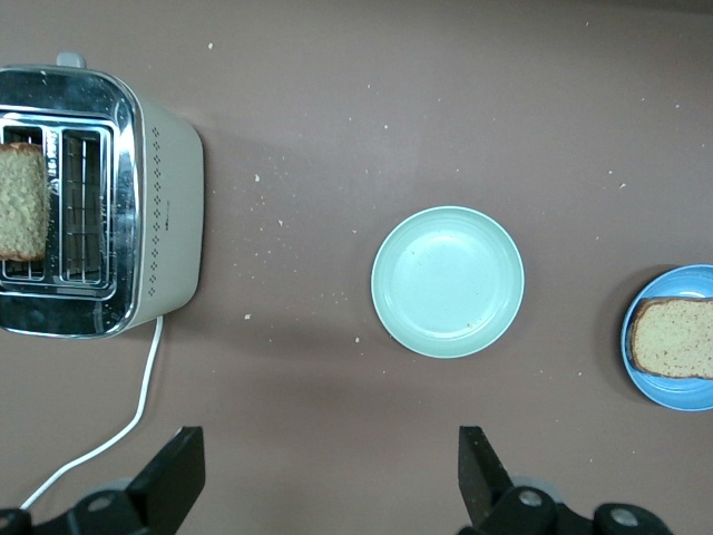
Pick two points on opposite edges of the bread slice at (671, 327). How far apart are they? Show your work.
Actual size ≈ 10.7 cm
Edges: (671, 298), (671, 377)
Size in pixels = 377 − 298 = 79 px
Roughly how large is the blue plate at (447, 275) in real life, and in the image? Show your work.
Actual size ≈ 19.9 cm
Edges: (447, 206), (447, 358)
Size in pixels = 358 − 206 = 152 px
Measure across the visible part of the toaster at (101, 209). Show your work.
Actual size ≈ 23.8 cm
Edges: (101, 73), (101, 337)
Size in pixels = 337 − 73 = 264 px
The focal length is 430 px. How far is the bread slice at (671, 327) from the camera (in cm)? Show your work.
Distance from the camera = focal length × actual size ÷ size in pixels = 430 × 10.7 ÷ 79 = 58.2 cm
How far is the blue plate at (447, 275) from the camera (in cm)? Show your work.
Distance from the camera = focal length × actual size ÷ size in pixels = 430 × 19.9 ÷ 152 = 56.3 cm
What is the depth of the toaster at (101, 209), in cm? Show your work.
Distance from the camera = focal length × actual size ÷ size in pixels = 430 × 23.8 ÷ 264 = 38.8 cm
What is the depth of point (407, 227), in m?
0.558
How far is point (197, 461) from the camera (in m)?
0.146
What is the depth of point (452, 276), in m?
0.572
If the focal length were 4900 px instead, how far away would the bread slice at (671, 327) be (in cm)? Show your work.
Distance from the camera = focal length × actual size ÷ size in pixels = 4900 × 10.7 ÷ 79 = 663.7 cm
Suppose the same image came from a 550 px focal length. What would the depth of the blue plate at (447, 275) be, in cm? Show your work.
Distance from the camera = focal length × actual size ÷ size in pixels = 550 × 19.9 ÷ 152 = 72.0 cm
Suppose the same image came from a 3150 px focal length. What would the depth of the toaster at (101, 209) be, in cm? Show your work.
Distance from the camera = focal length × actual size ÷ size in pixels = 3150 × 23.8 ÷ 264 = 284.0 cm
